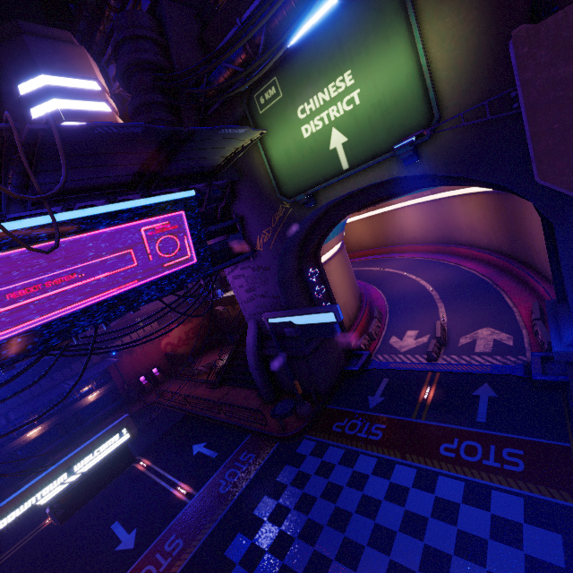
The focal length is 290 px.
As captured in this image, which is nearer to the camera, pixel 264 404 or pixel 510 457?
pixel 510 457

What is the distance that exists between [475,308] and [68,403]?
127 feet

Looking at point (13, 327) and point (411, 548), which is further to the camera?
point (411, 548)

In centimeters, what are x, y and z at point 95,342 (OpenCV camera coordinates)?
(-841, 246, 1261)

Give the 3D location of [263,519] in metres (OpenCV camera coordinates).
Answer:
(-1.04, 10.60, 13.02)

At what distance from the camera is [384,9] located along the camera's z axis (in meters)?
9.59

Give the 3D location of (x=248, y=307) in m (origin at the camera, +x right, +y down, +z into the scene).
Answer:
(-2.81, 1.55, 21.14)

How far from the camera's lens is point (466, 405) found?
1480 cm

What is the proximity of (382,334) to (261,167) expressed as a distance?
17.4 metres

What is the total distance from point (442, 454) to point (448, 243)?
33.6 m

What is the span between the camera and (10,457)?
985 inches

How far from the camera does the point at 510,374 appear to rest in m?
15.5

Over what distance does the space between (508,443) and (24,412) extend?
32121 millimetres

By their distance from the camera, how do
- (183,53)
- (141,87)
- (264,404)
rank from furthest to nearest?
1. (264,404)
2. (183,53)
3. (141,87)

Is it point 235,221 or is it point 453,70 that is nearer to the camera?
point 453,70

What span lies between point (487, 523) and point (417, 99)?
48.7ft

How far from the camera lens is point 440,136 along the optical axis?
10539 millimetres

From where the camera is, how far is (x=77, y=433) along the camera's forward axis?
28.1m

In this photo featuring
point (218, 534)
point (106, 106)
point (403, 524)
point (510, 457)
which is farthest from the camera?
point (106, 106)

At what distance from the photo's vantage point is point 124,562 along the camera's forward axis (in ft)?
44.6

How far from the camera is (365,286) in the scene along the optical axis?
130 feet

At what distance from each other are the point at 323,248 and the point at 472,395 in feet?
45.0

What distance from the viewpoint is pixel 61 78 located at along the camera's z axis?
1292 inches
